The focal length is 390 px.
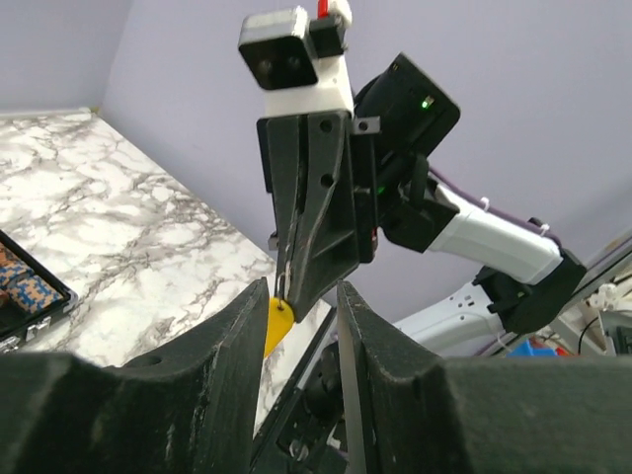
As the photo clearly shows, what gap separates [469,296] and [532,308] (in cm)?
7.7

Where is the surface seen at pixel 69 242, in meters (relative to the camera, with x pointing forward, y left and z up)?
(0.601, 0.391, -0.001)

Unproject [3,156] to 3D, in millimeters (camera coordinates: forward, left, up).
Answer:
(648, 534, 144)

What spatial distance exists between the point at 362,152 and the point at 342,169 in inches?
0.99

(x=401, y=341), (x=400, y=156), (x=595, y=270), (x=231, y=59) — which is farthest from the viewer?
(x=231, y=59)

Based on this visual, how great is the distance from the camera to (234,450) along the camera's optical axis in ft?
0.291

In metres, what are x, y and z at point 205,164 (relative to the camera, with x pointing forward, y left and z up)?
(0.890, 0.260, 0.178)

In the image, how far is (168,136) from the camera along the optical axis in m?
0.897

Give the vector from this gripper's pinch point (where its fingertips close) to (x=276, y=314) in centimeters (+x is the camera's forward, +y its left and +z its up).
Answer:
(4.9, 1.5, -1.8)

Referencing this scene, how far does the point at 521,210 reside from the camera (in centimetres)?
70.0

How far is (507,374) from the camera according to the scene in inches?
1.29

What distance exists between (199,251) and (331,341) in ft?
1.028

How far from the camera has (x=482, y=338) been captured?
80.3 cm

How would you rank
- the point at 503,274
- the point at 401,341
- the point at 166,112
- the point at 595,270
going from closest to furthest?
the point at 401,341 < the point at 503,274 < the point at 595,270 < the point at 166,112

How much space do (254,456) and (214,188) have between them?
0.587m

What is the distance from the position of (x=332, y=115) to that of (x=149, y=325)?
1.578 ft

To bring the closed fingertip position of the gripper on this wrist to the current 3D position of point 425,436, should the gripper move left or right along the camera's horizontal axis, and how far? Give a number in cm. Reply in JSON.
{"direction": "right", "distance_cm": 1.8}

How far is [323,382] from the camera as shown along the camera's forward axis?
58.8 centimetres

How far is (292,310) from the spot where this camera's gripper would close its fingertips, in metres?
0.053

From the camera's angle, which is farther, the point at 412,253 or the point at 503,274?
the point at 412,253

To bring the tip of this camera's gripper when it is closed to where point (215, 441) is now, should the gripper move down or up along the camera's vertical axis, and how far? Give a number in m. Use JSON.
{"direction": "down", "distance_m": 0.019}

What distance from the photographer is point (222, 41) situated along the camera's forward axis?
0.773 metres

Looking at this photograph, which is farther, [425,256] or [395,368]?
[425,256]

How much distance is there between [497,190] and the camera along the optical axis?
0.700m

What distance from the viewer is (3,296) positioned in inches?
17.75

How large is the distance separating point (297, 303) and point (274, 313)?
13 mm

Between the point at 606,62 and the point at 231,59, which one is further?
the point at 231,59
